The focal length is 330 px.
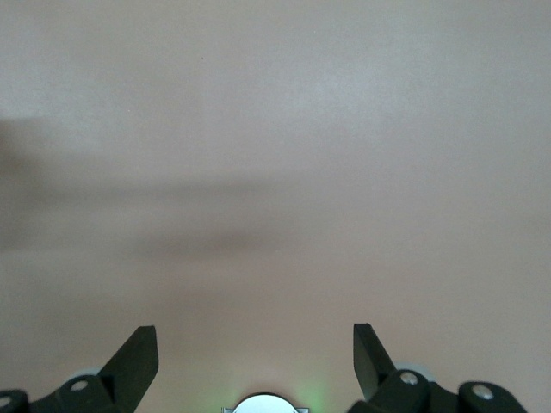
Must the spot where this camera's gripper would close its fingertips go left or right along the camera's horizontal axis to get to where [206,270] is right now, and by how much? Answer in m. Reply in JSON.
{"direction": "left", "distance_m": 0.128}

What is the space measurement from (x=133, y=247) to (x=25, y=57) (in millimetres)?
374

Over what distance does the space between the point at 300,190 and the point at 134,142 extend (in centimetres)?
30.8

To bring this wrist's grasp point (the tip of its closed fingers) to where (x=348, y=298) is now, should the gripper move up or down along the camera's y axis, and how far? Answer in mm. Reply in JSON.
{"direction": "down", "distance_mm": 118}

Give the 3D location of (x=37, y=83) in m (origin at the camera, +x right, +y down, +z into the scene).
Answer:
(-0.417, -0.217, 0.572)

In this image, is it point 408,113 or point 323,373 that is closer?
point 408,113

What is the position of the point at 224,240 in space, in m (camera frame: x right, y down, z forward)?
(-0.101, 0.062, 0.632)

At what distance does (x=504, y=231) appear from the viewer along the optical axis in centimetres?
61.4

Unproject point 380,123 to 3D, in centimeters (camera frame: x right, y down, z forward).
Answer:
(17.9, -14.6, 57.5)

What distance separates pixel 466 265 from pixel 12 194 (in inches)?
34.19

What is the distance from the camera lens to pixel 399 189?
602mm

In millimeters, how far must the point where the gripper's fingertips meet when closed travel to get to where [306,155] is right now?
458

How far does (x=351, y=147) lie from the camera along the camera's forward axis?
58.6 cm

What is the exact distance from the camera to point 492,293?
2.114 feet

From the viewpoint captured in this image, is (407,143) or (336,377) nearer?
(407,143)

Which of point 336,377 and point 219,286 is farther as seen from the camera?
point 336,377

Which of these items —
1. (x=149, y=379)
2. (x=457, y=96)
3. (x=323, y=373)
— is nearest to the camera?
(x=149, y=379)

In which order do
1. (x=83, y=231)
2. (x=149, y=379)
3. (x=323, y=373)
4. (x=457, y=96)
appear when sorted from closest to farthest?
1. (x=149, y=379)
2. (x=457, y=96)
3. (x=83, y=231)
4. (x=323, y=373)

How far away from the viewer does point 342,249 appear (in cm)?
63.2

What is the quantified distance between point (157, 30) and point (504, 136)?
0.619m

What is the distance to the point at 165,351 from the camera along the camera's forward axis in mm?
691

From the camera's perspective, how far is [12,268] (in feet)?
2.140

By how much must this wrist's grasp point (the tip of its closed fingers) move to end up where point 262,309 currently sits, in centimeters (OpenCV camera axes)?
(-2.0, 14.3, 50.0)

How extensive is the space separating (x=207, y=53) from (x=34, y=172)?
0.388 metres

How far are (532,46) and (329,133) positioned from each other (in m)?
0.355

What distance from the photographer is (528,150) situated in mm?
579

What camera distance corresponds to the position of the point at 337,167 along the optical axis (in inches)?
23.42
